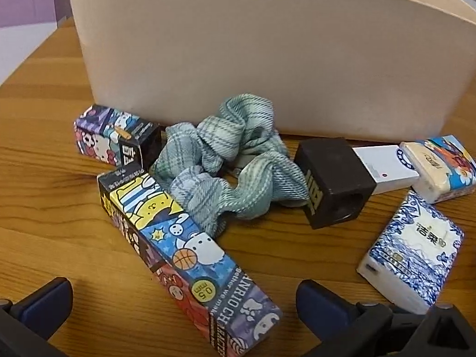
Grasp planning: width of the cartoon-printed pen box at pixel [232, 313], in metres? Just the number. 0.031
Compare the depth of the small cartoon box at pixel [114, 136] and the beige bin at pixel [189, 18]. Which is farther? small cartoon box
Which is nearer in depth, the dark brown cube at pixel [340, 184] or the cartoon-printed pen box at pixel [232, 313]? cartoon-printed pen box
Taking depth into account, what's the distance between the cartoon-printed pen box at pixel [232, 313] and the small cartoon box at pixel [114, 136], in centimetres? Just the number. 12.0
